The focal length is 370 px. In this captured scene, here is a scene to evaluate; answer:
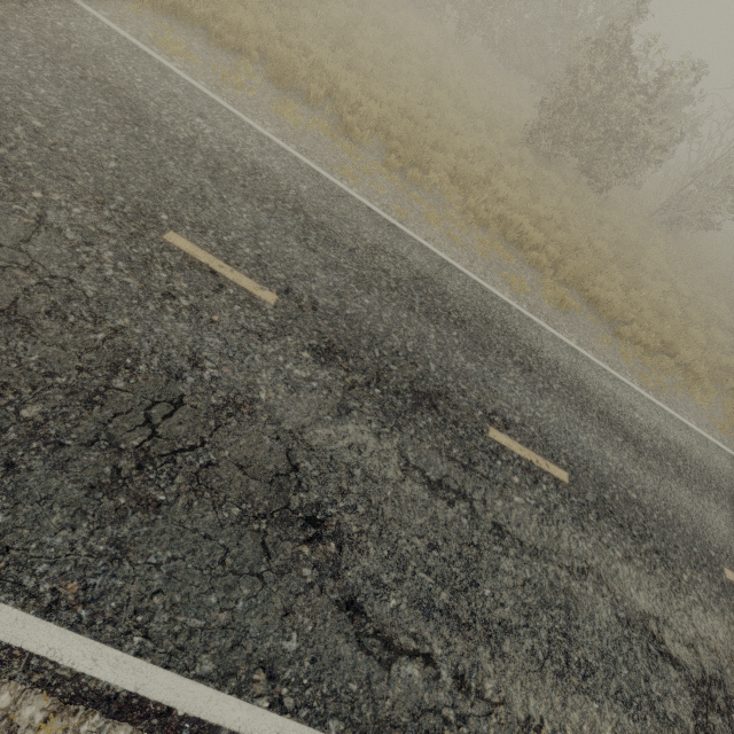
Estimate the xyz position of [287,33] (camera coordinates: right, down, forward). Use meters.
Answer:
(-2.09, -8.75, 9.64)

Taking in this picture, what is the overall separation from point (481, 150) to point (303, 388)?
12022 millimetres

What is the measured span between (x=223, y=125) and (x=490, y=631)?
8219mm

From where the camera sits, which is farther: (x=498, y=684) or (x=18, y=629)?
(x=498, y=684)

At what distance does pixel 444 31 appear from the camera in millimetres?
18094

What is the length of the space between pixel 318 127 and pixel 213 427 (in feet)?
24.6

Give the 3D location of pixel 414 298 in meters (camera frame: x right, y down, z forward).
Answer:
(0.80, -1.14, 6.15)

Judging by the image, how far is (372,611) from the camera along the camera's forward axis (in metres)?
3.44

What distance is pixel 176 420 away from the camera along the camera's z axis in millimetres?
3484

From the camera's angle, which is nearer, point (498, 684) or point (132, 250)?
point (498, 684)

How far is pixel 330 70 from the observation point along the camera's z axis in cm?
937

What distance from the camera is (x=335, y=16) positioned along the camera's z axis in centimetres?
1204

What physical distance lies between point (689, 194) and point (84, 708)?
26267 millimetres

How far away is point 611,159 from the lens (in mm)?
14344

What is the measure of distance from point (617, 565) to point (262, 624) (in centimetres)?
486

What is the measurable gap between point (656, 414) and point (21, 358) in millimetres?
10686

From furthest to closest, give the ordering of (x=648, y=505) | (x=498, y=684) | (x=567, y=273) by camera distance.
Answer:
(x=567, y=273) > (x=648, y=505) > (x=498, y=684)

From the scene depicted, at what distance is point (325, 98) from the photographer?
9234 mm

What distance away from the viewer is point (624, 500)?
5.89 meters

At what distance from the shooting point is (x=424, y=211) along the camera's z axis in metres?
8.47

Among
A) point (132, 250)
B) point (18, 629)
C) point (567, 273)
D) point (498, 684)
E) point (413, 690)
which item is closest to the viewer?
point (18, 629)

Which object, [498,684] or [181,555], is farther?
[498,684]

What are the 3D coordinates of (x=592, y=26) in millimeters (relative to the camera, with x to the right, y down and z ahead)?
(11101, -16751, 18078)
